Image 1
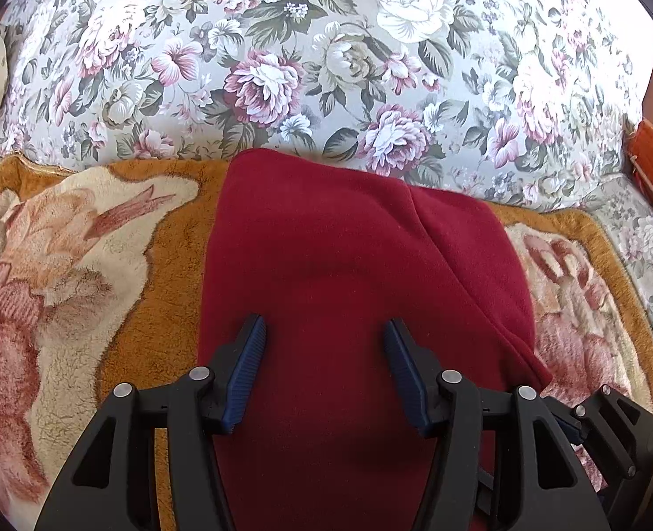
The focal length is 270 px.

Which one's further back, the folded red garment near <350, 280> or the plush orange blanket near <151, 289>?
plush orange blanket
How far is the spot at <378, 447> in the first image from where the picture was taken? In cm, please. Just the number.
9.1
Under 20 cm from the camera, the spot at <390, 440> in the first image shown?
yes
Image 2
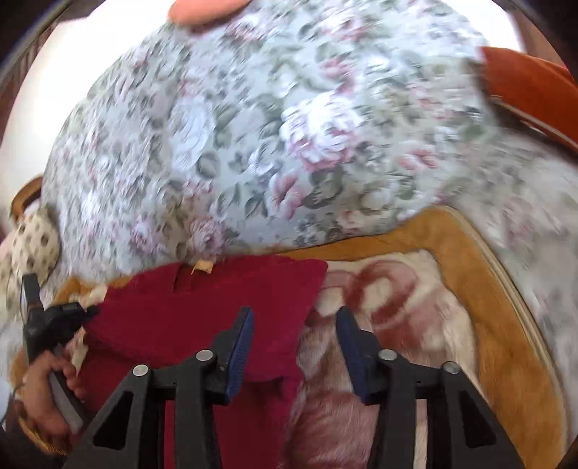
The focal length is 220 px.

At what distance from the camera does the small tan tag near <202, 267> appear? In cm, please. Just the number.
34.6
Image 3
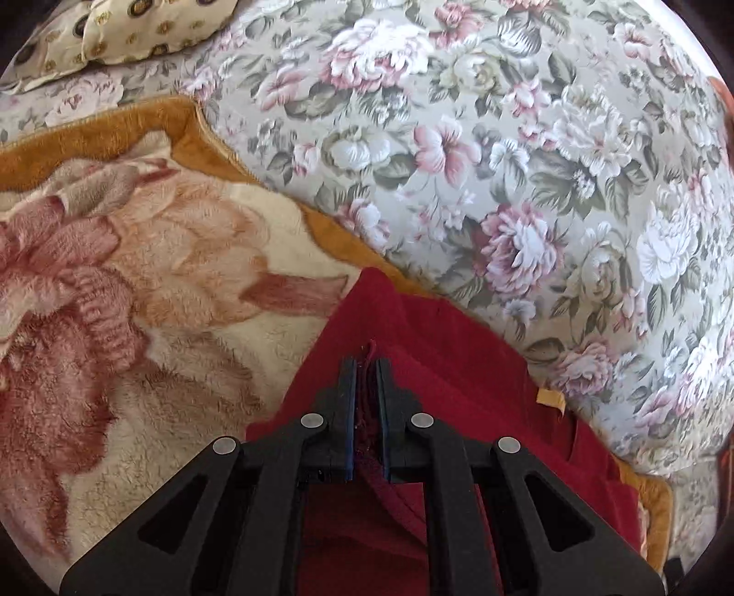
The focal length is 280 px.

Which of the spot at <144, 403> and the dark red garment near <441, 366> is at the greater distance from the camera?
dark red garment near <441, 366>
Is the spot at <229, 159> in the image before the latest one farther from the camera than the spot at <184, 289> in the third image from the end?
yes
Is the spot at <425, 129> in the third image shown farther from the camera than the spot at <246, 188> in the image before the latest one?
no
